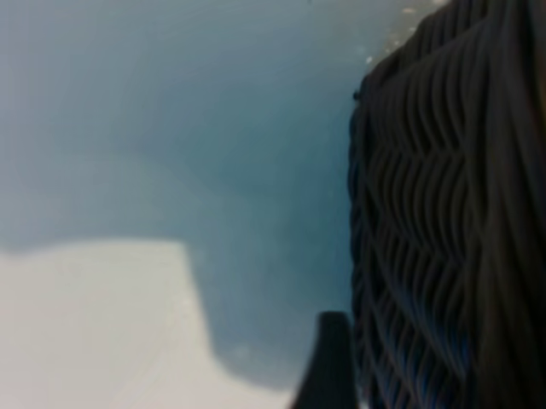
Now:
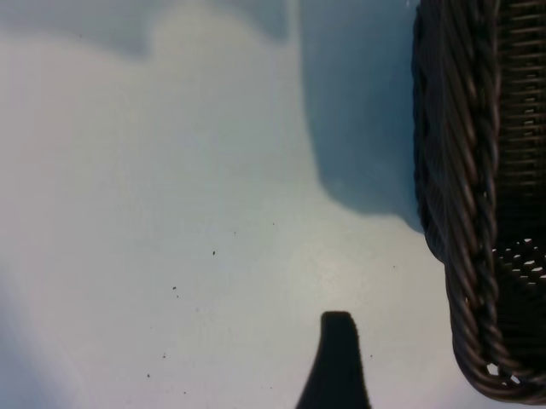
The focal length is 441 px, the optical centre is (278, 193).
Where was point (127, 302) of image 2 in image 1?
out of view
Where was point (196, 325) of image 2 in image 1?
out of view
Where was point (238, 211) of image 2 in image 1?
out of view
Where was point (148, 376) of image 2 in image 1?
out of view
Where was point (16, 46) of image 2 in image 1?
out of view
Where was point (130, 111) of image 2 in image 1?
out of view
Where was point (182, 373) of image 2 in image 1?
out of view
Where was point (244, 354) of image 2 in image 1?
out of view
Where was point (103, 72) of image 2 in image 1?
out of view
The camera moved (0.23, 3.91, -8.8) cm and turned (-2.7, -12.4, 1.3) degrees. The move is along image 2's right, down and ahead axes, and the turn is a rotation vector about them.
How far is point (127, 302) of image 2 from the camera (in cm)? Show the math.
Match in image 1: out of view, so can't triangulate
Depth by eye ≈ 18.6 cm
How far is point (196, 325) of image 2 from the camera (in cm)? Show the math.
Match in image 1: out of view, so can't triangulate
Depth by eye ≈ 19.4 cm
